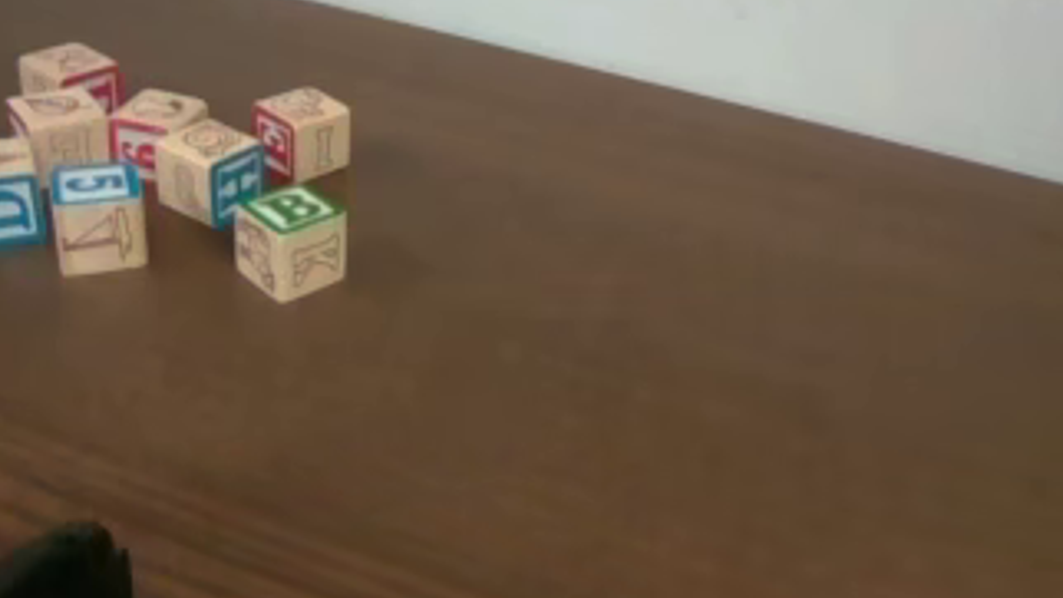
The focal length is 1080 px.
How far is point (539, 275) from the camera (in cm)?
45.0
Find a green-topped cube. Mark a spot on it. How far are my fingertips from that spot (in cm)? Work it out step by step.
Where the fingertips would meet: at (635, 581), depth ≈ 9.5 cm
Green-topped cube: at (288, 242), depth ≈ 39.6 cm
Forward = object depth − fingertip depth = 39.6 − 9.5 = 30.1 cm
Right of the fingertips ≈ -12.9 cm
Down from the fingertips ≈ -1.5 cm
Distance = √(forward² + right² + down²) = √(30.1² + (-12.9)² + (-1.5)²) = 32.8 cm
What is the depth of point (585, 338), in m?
0.415
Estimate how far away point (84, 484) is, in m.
0.315
